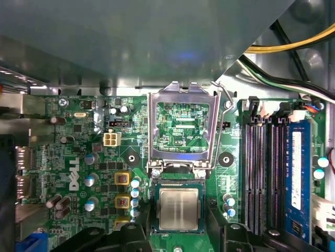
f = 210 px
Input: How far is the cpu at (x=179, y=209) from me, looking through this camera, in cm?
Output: 16 cm.
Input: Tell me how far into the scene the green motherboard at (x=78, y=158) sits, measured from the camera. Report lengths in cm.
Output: 17 cm.
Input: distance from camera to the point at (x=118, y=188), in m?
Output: 0.17 m.
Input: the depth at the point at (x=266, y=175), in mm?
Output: 164 mm.
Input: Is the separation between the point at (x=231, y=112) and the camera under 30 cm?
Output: Yes.
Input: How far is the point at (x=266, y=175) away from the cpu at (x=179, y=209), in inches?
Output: 3 in.
